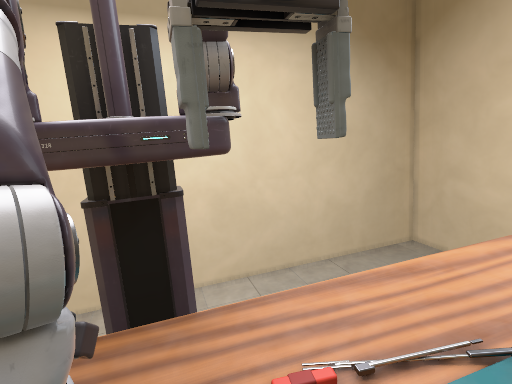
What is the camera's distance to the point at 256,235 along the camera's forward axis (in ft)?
7.368

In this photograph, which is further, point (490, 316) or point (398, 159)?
point (398, 159)

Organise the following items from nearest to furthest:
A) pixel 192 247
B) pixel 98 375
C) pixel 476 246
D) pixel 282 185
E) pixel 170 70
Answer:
pixel 98 375 < pixel 476 246 < pixel 170 70 < pixel 192 247 < pixel 282 185

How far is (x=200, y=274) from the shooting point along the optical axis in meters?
2.150

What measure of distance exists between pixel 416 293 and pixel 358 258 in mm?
2040

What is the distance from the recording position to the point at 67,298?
132 millimetres

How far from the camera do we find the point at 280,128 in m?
2.186

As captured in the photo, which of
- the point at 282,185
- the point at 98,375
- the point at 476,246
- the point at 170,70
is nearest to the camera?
the point at 98,375

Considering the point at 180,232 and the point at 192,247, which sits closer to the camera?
the point at 180,232

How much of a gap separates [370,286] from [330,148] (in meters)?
1.901

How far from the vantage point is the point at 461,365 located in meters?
0.354

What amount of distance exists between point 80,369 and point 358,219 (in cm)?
239.3

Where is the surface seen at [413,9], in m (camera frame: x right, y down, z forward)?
(1.271, -1.472, 2.401)

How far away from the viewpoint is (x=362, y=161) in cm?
245.2

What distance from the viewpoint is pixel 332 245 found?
2.475 meters

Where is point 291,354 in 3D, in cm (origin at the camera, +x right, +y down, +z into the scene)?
(4.7, 21.5, 39.4)

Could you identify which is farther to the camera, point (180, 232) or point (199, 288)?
point (199, 288)

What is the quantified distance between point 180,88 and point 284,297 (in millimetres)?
444

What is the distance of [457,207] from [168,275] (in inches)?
91.24

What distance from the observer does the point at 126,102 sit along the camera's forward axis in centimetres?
67.2

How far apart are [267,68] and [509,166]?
1709 millimetres

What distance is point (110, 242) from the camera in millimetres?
754

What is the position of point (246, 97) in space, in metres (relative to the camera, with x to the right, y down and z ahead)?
(-0.066, -0.659, 2.074)
